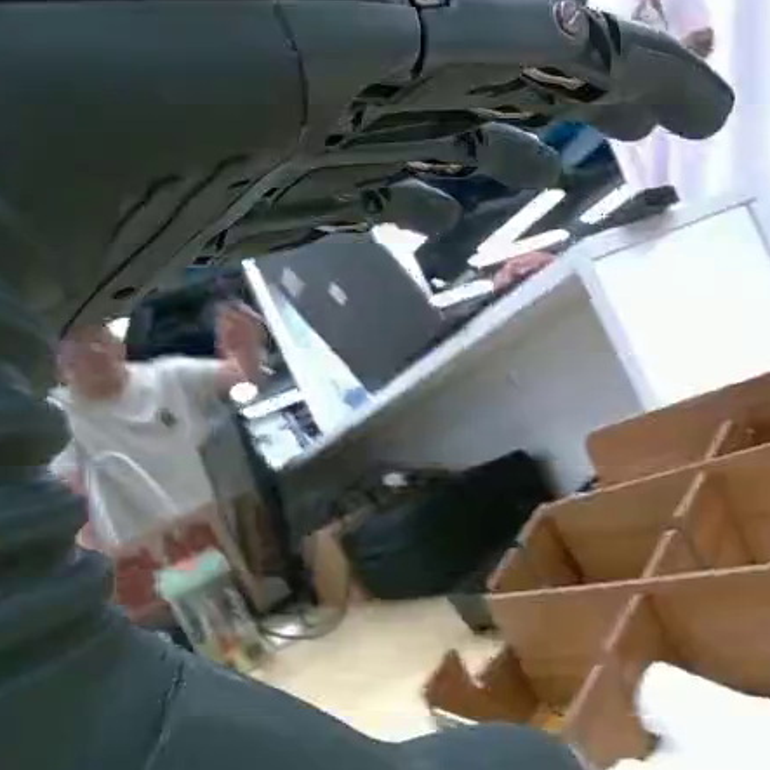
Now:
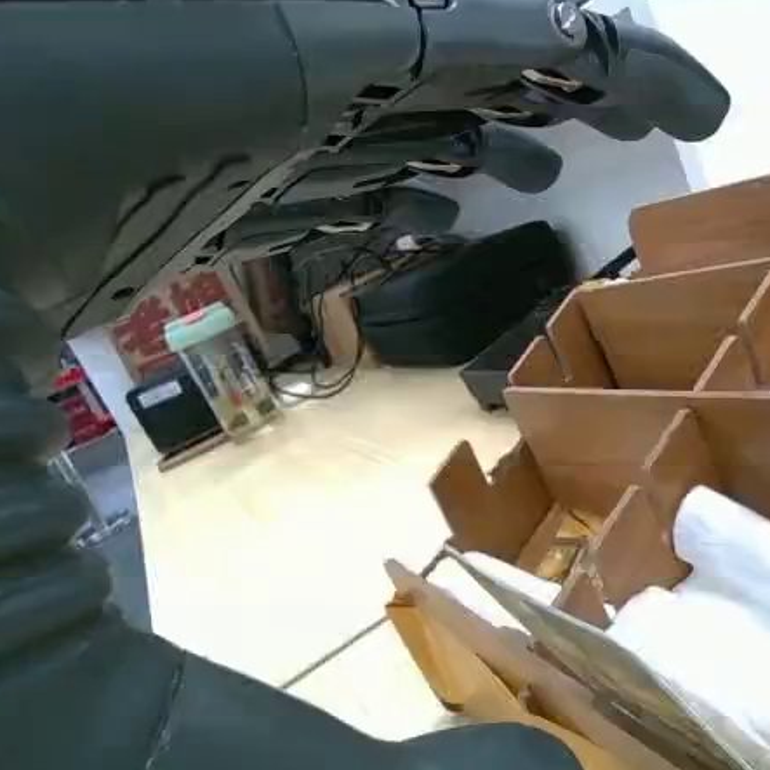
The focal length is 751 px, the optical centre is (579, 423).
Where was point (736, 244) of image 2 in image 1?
[673, 456]
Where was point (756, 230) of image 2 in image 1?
[688, 443]
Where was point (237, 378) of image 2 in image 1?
[227, 623]
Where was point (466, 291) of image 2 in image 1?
[452, 520]
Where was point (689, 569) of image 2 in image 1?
[653, 739]
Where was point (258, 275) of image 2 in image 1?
[249, 520]
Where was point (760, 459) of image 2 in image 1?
[703, 630]
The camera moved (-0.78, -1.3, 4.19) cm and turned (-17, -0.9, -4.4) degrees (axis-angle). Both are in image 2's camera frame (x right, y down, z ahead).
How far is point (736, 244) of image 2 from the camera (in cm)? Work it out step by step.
Same point in image 1: (673, 456)
Lens distortion: small
Without the rotation = (673, 456) rotated by (17, 0.9, 4.4) degrees = (694, 237)
Parallax in x = 694 − 736 = -42 px
Pixels from centre = 694 − 579 = 115 px
Depth = (focal length × move right − pixels from centre × move ahead) ÷ parallax = (751 × (-0.78) − 115 × 4.19) ÷ (-42) = (-585.78 − 481.85) ÷ (-42) = -1067.63 ÷ (-42) = 25.4 cm
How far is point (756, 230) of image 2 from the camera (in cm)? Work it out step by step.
Same point in image 1: (688, 443)
Lens distortion: small
Without the rotation = (688, 443) rotated by (17, 0.9, 4.4) degrees = (711, 224)
Parallax in x = 711 − 756 = -45 px
Pixels from centre = 711 − 579 = 132 px
Depth = (focal length × move right − pixels from centre × move ahead) ÷ parallax = (751 × (-0.78) − 132 × 4.19) ÷ (-45) = (-585.78 − 553.08) ÷ (-45) = -1138.86 ÷ (-45) = 25.3 cm
